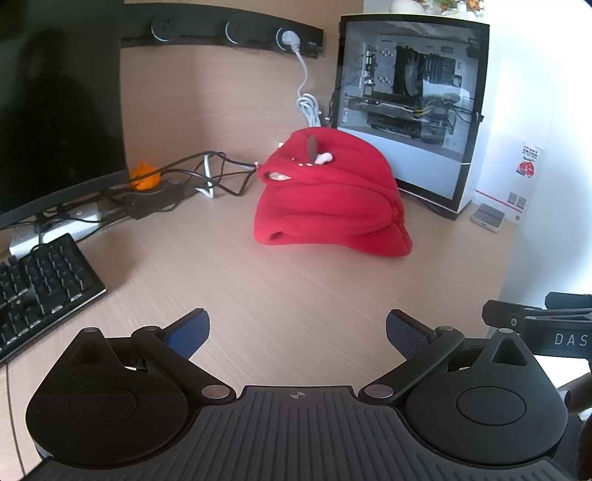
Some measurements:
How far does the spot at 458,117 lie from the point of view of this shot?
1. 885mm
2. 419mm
2
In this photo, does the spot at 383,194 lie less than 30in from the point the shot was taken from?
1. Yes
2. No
1
